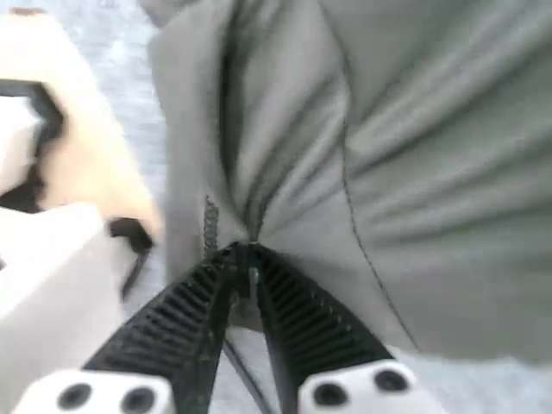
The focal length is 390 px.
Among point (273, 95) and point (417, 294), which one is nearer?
point (273, 95)

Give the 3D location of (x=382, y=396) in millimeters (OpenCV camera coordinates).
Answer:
(20, 36, 72)

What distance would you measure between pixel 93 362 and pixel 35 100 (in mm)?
82

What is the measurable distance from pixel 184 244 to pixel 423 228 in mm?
80

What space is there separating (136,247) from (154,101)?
54 millimetres

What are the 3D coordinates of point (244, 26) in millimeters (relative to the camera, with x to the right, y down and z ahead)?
(-7, -46, 104)

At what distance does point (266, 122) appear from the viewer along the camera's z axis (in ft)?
0.356

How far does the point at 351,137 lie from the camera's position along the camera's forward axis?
111 millimetres

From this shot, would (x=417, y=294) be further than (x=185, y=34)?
Yes

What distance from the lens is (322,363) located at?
0.083 metres

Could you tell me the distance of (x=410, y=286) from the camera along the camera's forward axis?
0.134 metres

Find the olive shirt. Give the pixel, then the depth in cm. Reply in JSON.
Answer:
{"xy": [414, 129], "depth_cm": 10.7}

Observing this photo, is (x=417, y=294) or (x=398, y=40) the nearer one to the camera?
(x=398, y=40)

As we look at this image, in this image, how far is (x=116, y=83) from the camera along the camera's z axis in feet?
0.386

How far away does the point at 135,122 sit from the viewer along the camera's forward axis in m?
0.122

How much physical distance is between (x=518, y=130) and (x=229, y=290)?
0.092 metres

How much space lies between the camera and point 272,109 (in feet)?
0.351

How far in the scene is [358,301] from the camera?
13.6cm
